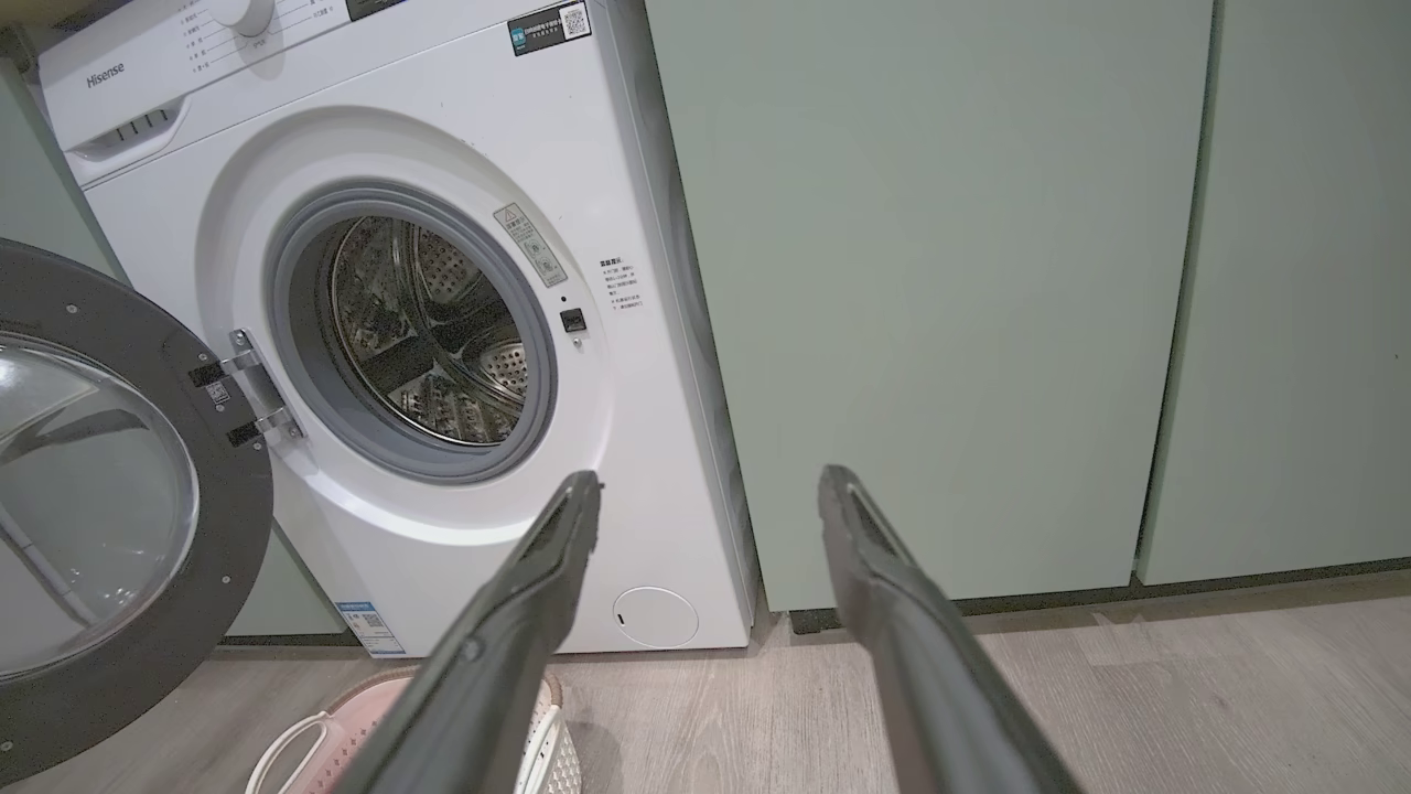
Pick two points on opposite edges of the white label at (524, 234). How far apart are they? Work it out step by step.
Real size: about 8.5 cm
Edge pixels: (504, 207), (559, 282)
Apparent size = sqrt((559 - 504)^2 + (282 - 207)^2) = 93 px
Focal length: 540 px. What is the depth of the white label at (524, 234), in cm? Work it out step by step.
Depth = focal length * real size / apparent size = 540 * 8.5 / 93 = 49.4 cm
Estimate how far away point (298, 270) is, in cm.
56.8
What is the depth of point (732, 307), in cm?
50.9
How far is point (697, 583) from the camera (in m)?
0.663
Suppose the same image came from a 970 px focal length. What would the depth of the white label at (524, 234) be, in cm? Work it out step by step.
Depth = focal length * real size / apparent size = 970 * 8.5 / 93 = 88.7 cm
